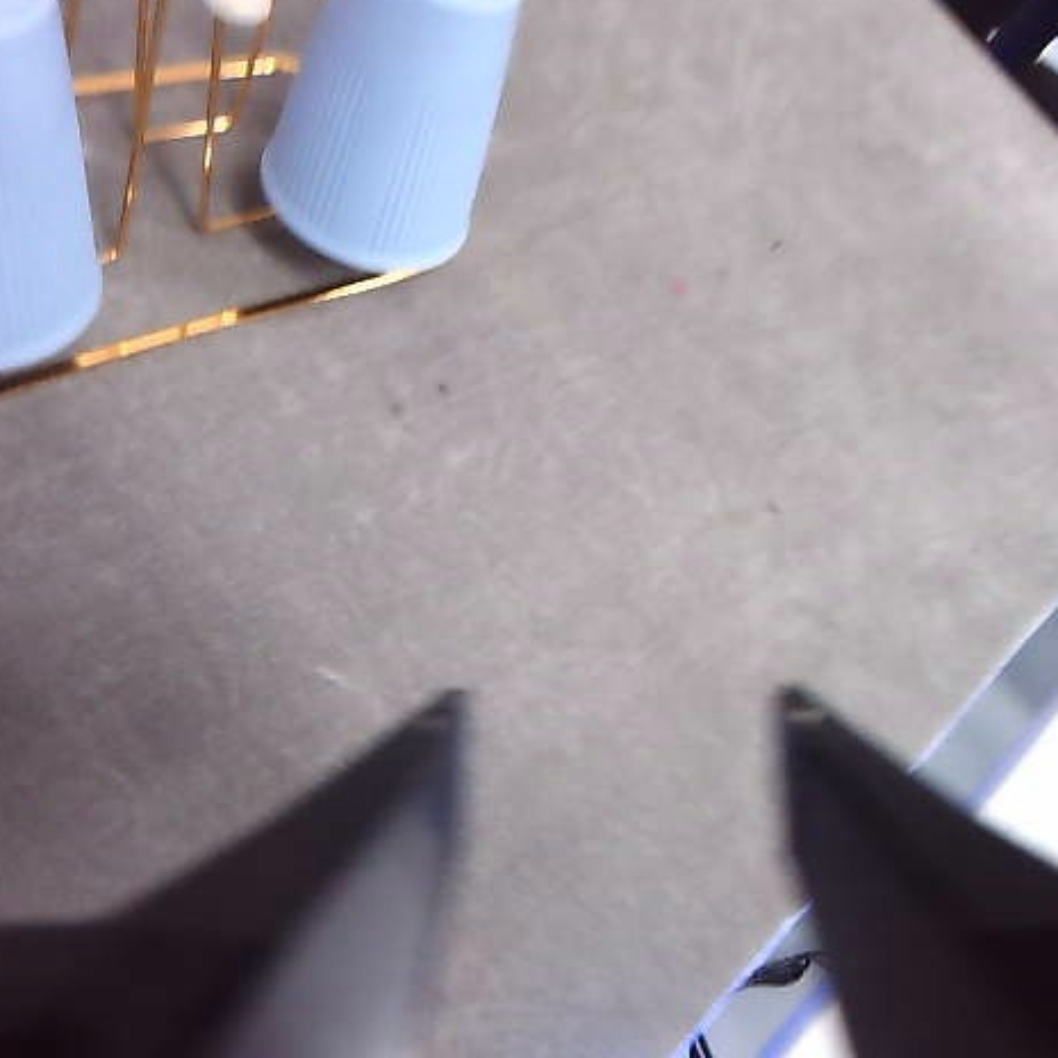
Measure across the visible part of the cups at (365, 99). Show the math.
True size ≈ 7.5 cm
Endpoints: (292, 81), (490, 131)
Size in pixels = √((490 − 292)² + (131 − 81)²) = 204 px
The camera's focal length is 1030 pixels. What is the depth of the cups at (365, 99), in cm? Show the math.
Distance from the camera = focal length × true size / size in pixels = 1030 × 7.5 / 204 = 37.9 cm
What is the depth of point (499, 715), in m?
0.382
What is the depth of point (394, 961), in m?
0.101
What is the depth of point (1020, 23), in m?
1.335
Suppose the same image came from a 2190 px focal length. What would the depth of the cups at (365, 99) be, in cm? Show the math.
Distance from the camera = focal length × true size / size in pixels = 2190 × 7.5 / 204 = 80.5 cm
